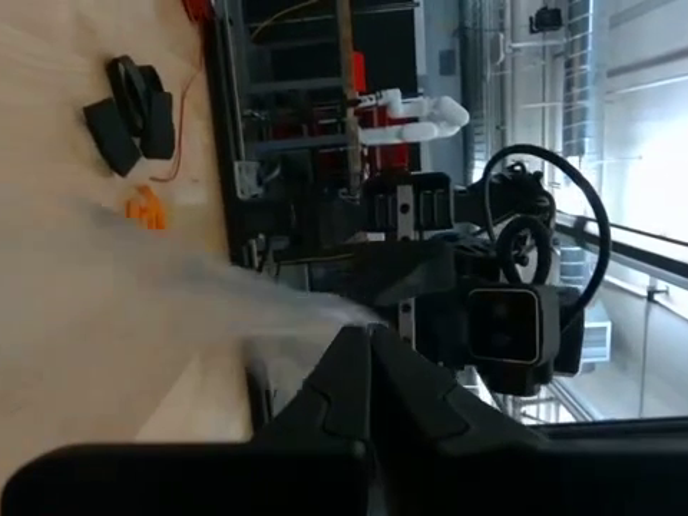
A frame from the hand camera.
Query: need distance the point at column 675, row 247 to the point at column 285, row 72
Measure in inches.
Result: 107.5 inches
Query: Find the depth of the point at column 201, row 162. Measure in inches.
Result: 21.2 inches
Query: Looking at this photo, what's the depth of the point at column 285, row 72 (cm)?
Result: 350.7 centimetres
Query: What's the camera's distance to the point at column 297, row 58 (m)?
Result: 3.494 metres
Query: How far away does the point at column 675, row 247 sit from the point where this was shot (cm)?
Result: 221.0 centimetres
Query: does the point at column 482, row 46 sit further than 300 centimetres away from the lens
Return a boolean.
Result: true
